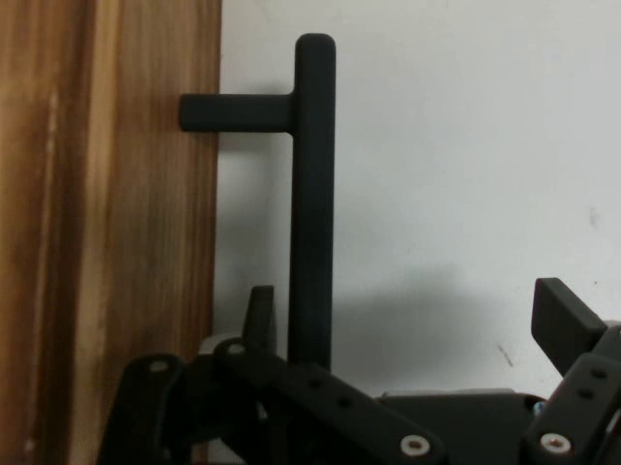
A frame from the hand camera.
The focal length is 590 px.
the spot at (365, 281) depth (from camera): 26.0 centimetres
line length the spot at (347, 88) to the spot at (497, 317): 12.1 centimetres
3D distance between the spot at (261, 265) and the spot at (591, 112): 15.9 centimetres
